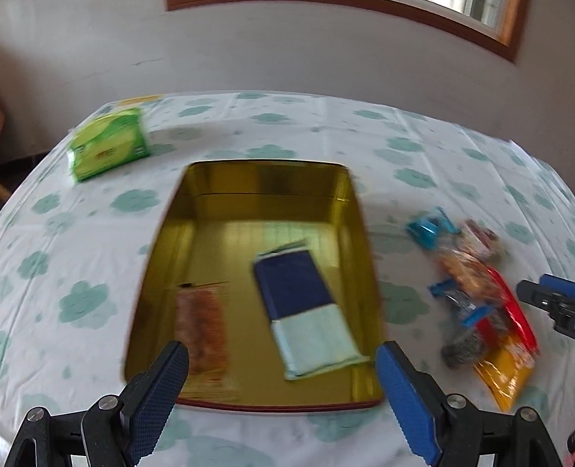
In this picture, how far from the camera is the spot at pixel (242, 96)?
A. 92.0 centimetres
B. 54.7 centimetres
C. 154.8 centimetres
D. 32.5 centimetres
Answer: B.
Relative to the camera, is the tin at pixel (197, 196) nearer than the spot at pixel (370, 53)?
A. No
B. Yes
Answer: B.
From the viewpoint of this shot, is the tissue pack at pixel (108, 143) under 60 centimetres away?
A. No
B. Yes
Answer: B.
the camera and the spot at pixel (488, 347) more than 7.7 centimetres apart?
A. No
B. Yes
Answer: B.
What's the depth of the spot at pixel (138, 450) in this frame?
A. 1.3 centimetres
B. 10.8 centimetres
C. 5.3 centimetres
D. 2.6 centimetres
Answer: C.
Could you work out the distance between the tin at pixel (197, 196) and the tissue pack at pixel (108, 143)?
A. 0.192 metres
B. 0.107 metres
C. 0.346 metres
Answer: A.
